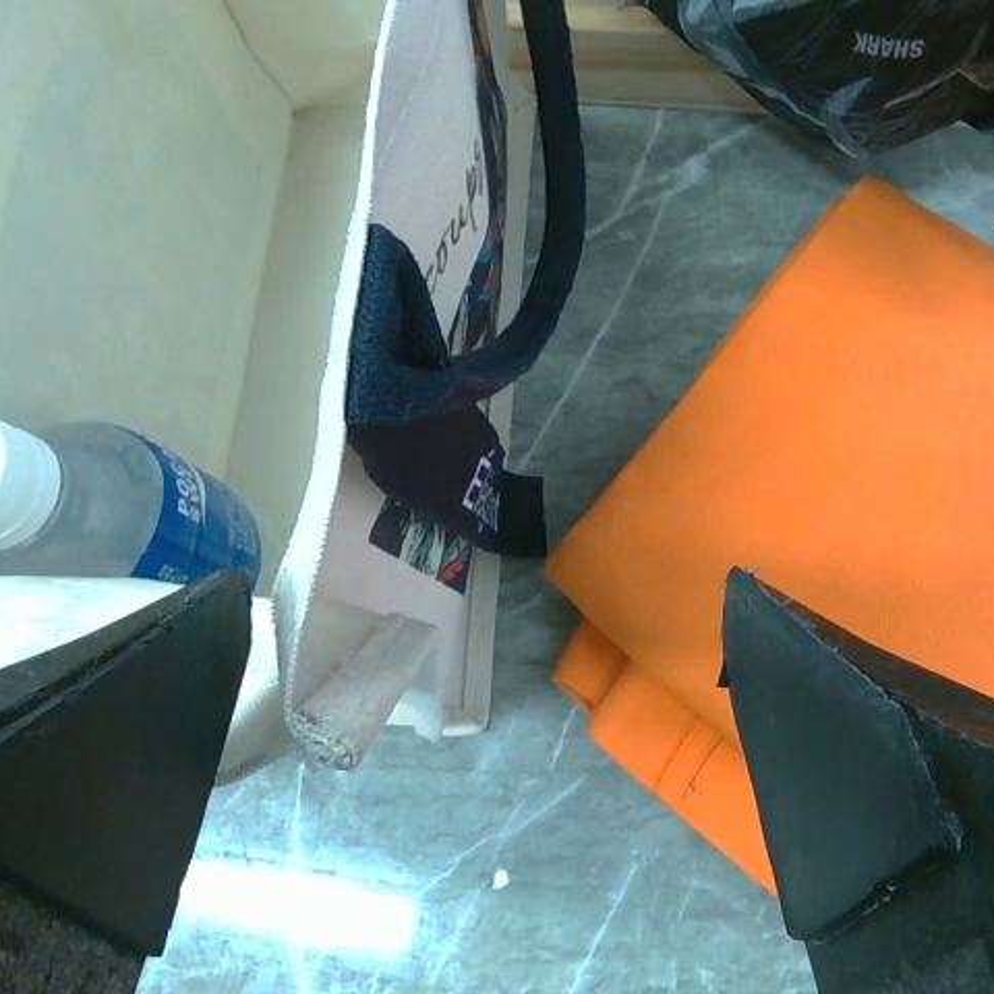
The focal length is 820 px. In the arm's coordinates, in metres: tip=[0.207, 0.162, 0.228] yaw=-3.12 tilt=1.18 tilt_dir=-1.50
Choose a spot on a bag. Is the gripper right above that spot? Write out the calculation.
Bag: pixel (874, 73)
Where the gripper would land: (557, 680)
Offset right in the image ≈ 0.135 m
Offset up in the image ≈ 0.230 m
Image right, in the arm's axes = (cos(yaw), sin(yaw)) = (cos(-3.12), sin(-3.12)) = (-1.000, -0.022)
Image up, in the arm's axes = (-sin(yaw), cos(yaw)) = (0.022, -1.000)
Move = offset right × image right + offset up × image up = 0.135 × (-1.000, -0.022) + 0.230 × (0.022, -1.000) = (-0.130, -0.233) m
New position = tip + move = (0.207, 0.162) + (-0.130, -0.233) = (0.077, -0.071) m
Distance to move = √((-0.130)² + (-0.233)²) = 0.267 m
Lined up (within 0.02 m)? 0.267 ≥ 0.02, so no
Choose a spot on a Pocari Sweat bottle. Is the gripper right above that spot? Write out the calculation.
Pocari Sweat bottle: pixel (92, 498)
Where the gripper would land: (557, 680)
Offset right in the image ≈ -0.112 m
Offset up in the image ≈ 0.035 m
Image right, in the arm's axes = (cos(yaw), sin(yaw)) = (cos(-3.12), sin(-3.12)) = (-1.000, -0.022)
Image up, in the arm's axes = (-sin(yaw), cos(yaw)) = (0.022, -1.000)
Move = offset right × image right + offset up × image up = -0.112 × (-1.000, -0.022) + 0.035 × (0.022, -1.000) = (0.113, -0.033) m
New position = tip + move = (0.207, 0.162) + (0.113, -0.033) = (0.320, 0.129) m
Distance to move = √(0.113² + (-0.033)²) = 0.118 m
Lined up (within 0.02 m)? 0.118 ≥ 0.02, so no
